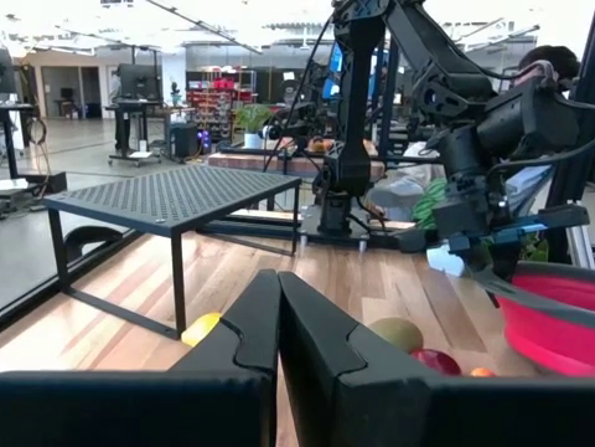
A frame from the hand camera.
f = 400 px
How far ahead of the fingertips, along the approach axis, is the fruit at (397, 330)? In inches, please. approximately 9.6 inches
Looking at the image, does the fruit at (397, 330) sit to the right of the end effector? yes
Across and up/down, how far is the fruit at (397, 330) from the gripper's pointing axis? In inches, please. right: 5.7 inches / down: 7.0 inches
